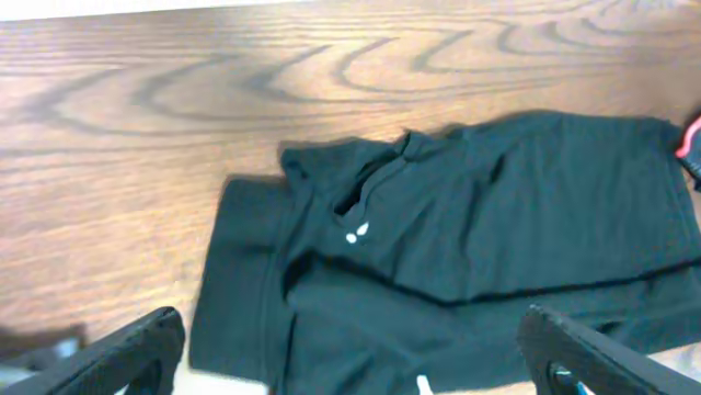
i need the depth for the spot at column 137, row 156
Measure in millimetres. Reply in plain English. 334 mm, roughly.
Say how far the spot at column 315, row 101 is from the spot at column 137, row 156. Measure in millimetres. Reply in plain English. Around 186 mm, point to point.
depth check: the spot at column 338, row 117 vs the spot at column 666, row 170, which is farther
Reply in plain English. I'd go with the spot at column 666, row 170.
